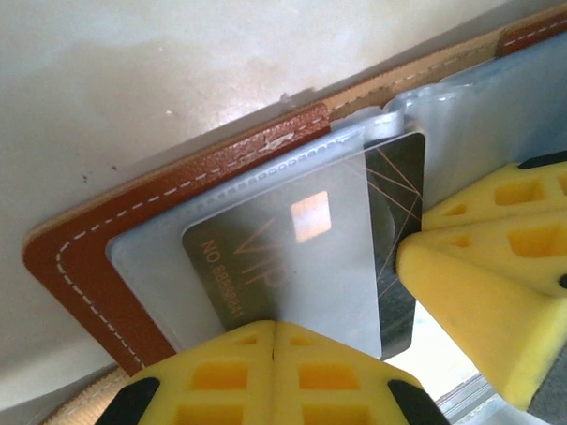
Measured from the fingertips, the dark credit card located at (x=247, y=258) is 3.1 centimetres away.
